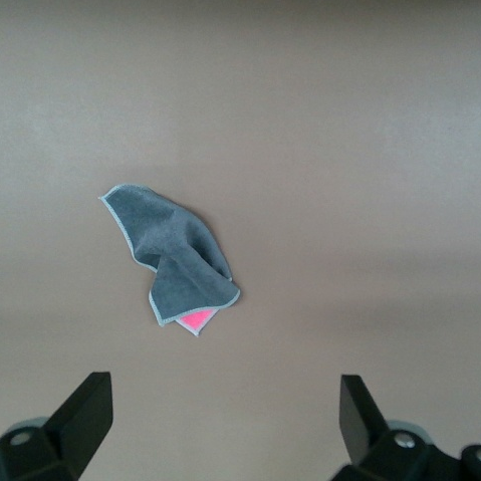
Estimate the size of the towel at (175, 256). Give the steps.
Real size ≈ 22.2 cm
Edges: (142, 185), (207, 323)
Apparent size = √((207 − 142)² + (323 − 185)²) = 153 px
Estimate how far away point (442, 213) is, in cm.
56.8
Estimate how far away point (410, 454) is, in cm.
9.8
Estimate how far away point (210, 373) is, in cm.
60.0
